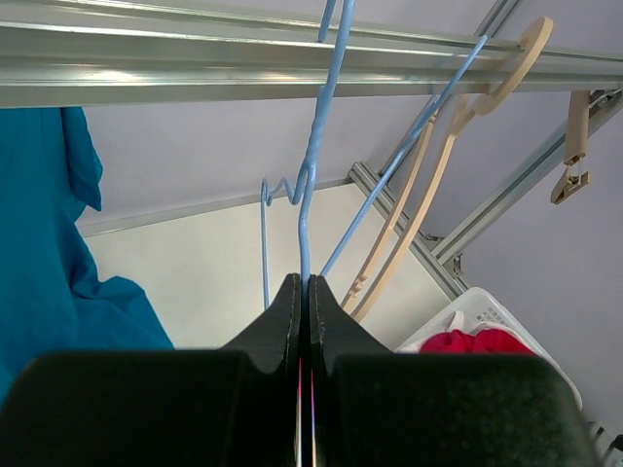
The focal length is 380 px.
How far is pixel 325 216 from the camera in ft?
2.819

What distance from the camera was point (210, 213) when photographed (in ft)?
2.451

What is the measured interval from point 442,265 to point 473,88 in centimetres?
61.2

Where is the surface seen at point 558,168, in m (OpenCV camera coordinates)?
(0.444, -0.123, 0.679)

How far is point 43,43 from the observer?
0.121 meters

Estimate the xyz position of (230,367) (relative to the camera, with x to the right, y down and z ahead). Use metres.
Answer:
(-0.007, 0.012, 0.033)

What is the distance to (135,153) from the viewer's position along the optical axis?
1.905ft

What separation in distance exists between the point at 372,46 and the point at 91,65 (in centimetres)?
13.5

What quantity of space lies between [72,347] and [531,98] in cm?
86.0

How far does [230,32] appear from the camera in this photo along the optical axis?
0.154 m

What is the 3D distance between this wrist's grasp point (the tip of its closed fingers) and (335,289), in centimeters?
59.8

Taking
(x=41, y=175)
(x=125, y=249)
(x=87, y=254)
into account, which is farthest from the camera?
(x=125, y=249)

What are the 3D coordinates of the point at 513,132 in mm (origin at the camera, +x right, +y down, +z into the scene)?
(408, -212, 765)

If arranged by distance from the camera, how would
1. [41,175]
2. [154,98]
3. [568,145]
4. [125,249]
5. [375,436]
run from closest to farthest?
[375,436] → [154,98] → [41,175] → [568,145] → [125,249]

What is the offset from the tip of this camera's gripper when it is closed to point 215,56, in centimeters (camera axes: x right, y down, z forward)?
(-3.8, -9.4, 0.7)

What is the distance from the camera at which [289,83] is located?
0.184 meters

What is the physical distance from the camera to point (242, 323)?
62.9 cm

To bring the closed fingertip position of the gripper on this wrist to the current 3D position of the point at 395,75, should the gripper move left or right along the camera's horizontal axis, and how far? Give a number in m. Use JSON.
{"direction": "right", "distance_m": 0.051}

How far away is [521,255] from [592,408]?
1.083 feet

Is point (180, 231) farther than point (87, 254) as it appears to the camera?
Yes

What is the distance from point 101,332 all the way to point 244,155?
382 millimetres

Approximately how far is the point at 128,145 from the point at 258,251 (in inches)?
11.46

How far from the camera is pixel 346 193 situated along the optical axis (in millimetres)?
935

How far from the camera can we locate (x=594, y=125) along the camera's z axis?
1.848ft

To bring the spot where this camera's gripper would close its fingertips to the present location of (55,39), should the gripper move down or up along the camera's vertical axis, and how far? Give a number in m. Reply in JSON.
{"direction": "up", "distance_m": 0.083}

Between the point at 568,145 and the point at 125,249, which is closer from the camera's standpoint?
the point at 568,145

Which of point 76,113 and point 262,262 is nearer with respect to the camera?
point 76,113
